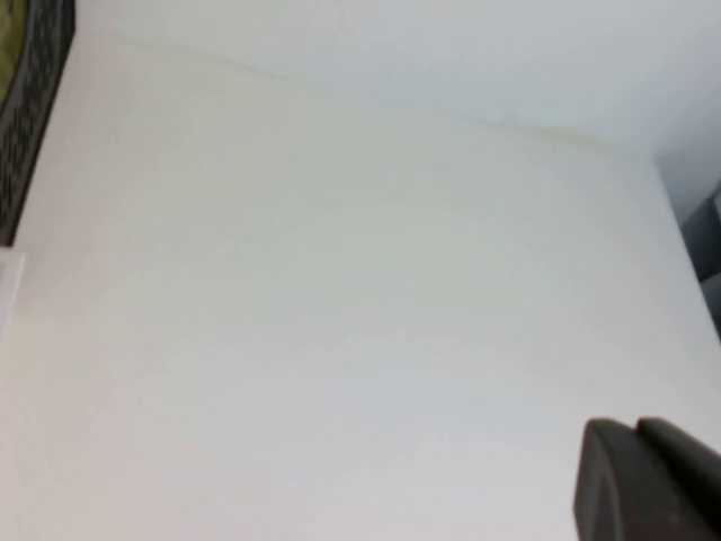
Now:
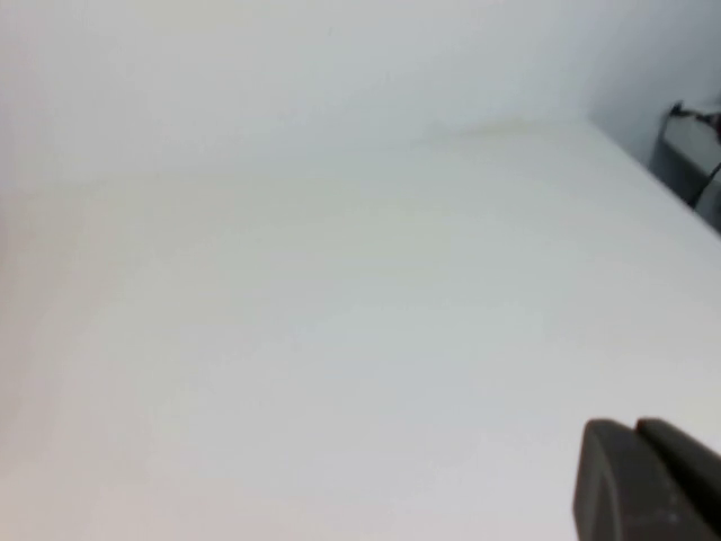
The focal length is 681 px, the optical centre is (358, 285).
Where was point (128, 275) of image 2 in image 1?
[179, 180]
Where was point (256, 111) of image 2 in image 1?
[346, 50]
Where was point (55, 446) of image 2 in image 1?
[74, 329]
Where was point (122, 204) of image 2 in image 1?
[191, 99]
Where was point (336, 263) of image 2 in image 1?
[367, 235]
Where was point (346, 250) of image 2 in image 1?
[381, 225]
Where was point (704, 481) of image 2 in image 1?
on the gripper
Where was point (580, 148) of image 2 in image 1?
[631, 193]
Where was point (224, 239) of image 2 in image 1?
[275, 173]
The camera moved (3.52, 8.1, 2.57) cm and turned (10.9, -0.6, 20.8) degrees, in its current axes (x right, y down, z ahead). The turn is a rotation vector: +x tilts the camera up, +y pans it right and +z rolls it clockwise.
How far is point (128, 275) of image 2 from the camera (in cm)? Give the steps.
In image 1: (179, 180)
Lens distortion: small
Corrected for the turn = (179, 180) rotated by (-10.9, 0.6, -20.8) degrees = (185, 376)
Disparity in y = 376 − 275 = 101 px
Pixels from centre = 376 − 285 = 91 px
Depth = (focal length × move down − pixels from centre × move ahead) ÷ disparity = (681 × 8.1 − 91 × 2.57) ÷ 101 = (5516.1 − 233.87) ÷ 101 = 5282.23 ÷ 101 = 52.3 cm
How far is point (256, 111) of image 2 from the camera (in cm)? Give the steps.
In image 1: (346, 50)
Lens distortion: small
Corrected for the turn = (346, 50) rotated by (-10.9, 0.6, -20.8) degrees = (297, 202)
Disparity in y = 202 − 111 = 91 px
Pixels from centre = 202 − 285 = -83 px
Depth = (focal length × move down − pixels from centre × move ahead) ÷ disparity = (681 × 8.1 − (-83) × 2.57) ÷ 91 = (5516.1 − (-213.31)) ÷ 91 = 5729.41 ÷ 91 = 63.0 cm
